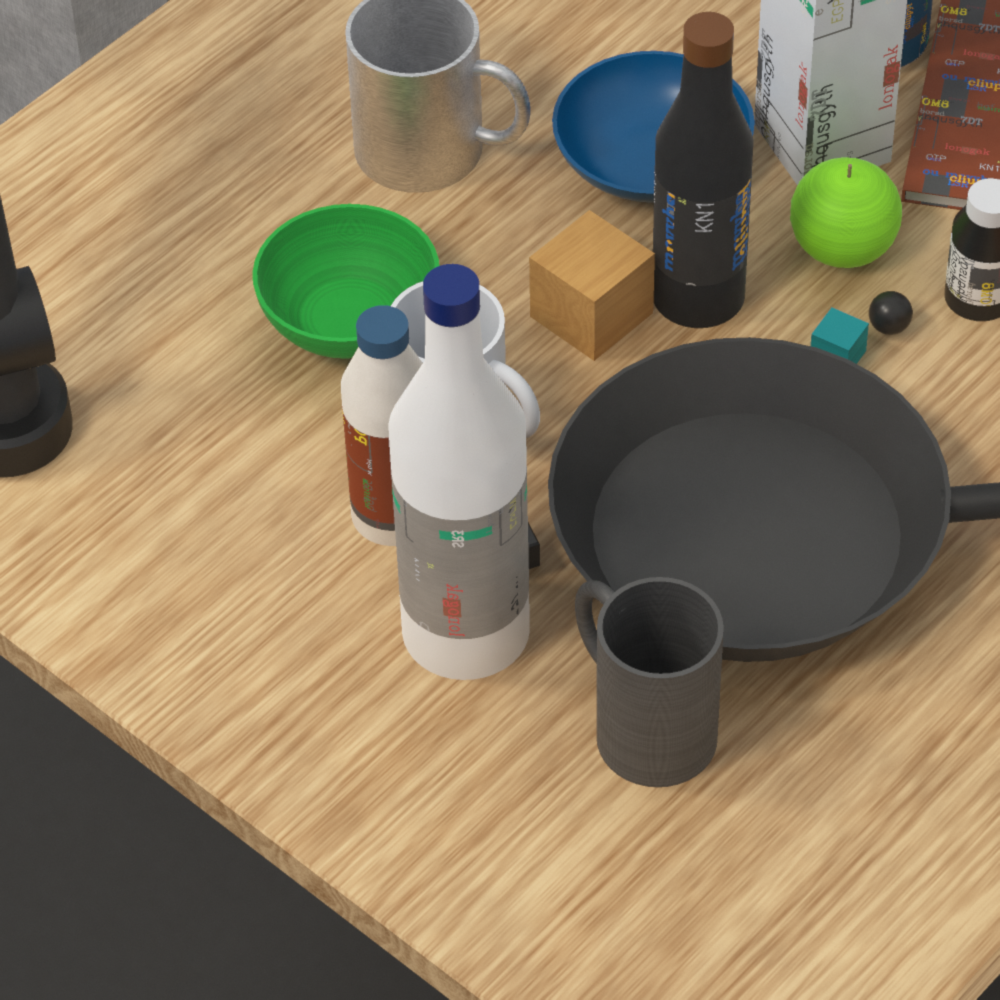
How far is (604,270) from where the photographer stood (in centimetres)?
215.0

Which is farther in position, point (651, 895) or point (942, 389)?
point (942, 389)

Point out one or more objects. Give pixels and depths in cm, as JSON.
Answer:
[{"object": "pan", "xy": [758, 489], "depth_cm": 210.3}, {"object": "ball", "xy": [890, 312], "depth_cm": 216.5}]

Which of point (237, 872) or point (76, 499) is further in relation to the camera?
point (237, 872)

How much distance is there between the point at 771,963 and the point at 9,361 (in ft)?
1.901

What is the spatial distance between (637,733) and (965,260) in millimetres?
417

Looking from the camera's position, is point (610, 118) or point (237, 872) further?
point (237, 872)

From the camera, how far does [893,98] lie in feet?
7.332

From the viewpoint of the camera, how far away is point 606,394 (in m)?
2.105

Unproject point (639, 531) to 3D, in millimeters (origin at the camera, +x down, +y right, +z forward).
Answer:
(19, 84, 2084)

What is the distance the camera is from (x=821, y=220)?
2.179 meters

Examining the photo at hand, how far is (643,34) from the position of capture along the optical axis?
2364mm

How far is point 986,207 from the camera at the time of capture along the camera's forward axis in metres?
2.129

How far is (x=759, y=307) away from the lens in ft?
7.227

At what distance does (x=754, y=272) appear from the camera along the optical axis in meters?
2.222

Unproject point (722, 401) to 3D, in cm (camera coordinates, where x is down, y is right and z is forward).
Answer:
(-6.1, 13.8, 213.8)

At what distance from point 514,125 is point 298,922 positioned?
0.967 meters

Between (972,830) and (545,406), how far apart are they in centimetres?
39.9
